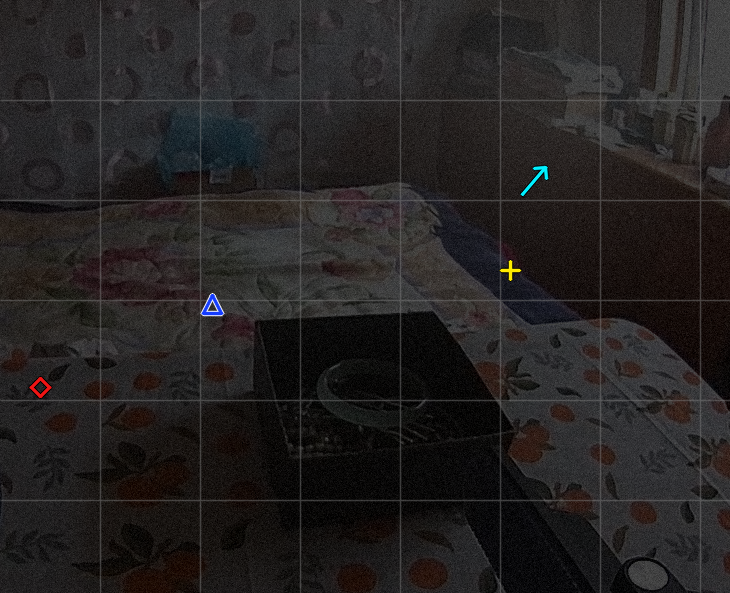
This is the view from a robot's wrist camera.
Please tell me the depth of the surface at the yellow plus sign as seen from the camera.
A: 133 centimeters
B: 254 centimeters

A

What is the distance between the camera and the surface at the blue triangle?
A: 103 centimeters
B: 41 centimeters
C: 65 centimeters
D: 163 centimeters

A

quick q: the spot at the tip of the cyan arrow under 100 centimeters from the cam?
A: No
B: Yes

A

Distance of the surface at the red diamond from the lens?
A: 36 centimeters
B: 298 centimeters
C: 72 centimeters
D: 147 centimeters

A

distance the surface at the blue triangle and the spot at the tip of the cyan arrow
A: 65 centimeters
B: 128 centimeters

B

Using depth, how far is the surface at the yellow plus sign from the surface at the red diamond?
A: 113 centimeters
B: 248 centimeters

A

